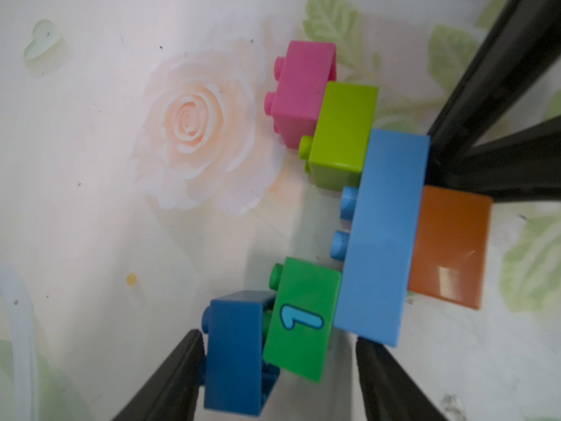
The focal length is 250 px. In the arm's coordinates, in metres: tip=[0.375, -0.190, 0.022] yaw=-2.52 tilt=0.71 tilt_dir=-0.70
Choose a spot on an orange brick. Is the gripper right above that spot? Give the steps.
Orange brick: pixel (453, 225)
Spot straight below the gripper: (282, 344)
Offset right in the picture ~ 0.057 m
Offset up in the picture ~ 0.039 m
Picture right, in the arm's axes = (cos(yaw), sin(yaw)) = (cos(-2.52), sin(-2.52)) = (-0.813, -0.582)
Picture up, in the arm's axes = (-sin(yaw), cos(yaw)) = (0.582, -0.813)
Move = offset right * picture right + offset up * picture up = 0.057 * (-0.813, -0.582) + 0.039 * (0.582, -0.813) = (-0.024, -0.065) m
Target = tip + move = (0.375, -0.190) + (-0.024, -0.065) = (0.351, -0.255) m
Distance to move = sqrt((-0.024)**2 + (-0.065)**2) = 0.069 m
Lined up (within 0.02 m)? 0.069 >= 0.02, so no
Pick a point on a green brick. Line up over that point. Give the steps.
Green brick: pixel (305, 284)
Spot straight below the gripper: (282, 344)
Offset right in the picture ~ 0.012 m
Offset up in the picture ~ 0.021 m
Picture right, in the arm's axes = (cos(yaw), sin(yaw)) = (cos(-2.52), sin(-2.52)) = (-0.813, -0.582)
Picture up, in the arm's axes = (-sin(yaw), cos(yaw)) = (0.582, -0.813)
Move = offset right * picture right + offset up * picture up = 0.012 * (-0.813, -0.582) + 0.021 * (0.582, -0.813) = (0.002, -0.024) m
Target = tip + move = (0.375, -0.190) + (0.002, -0.024) = (0.377, -0.214) m
Distance to move = sqrt(0.002**2 + (-0.024)**2) = 0.024 m
Lined up before moving (within 0.02 m)? 0.024 >= 0.02, so no
